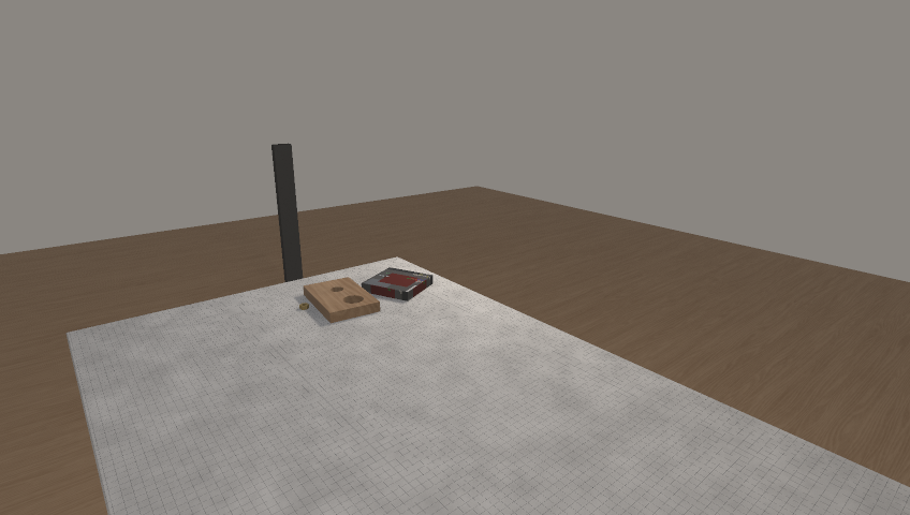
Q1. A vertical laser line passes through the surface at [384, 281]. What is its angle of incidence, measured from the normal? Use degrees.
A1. approximately 1 degree

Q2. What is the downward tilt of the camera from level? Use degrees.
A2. approximately 18 degrees

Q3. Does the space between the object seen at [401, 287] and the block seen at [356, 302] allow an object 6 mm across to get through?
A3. yep

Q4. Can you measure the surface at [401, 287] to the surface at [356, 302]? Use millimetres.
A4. approximately 103 mm

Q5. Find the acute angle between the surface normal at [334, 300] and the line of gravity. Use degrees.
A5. approximately 0 degrees

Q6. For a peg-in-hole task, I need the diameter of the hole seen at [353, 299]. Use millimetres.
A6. approximately 42 mm

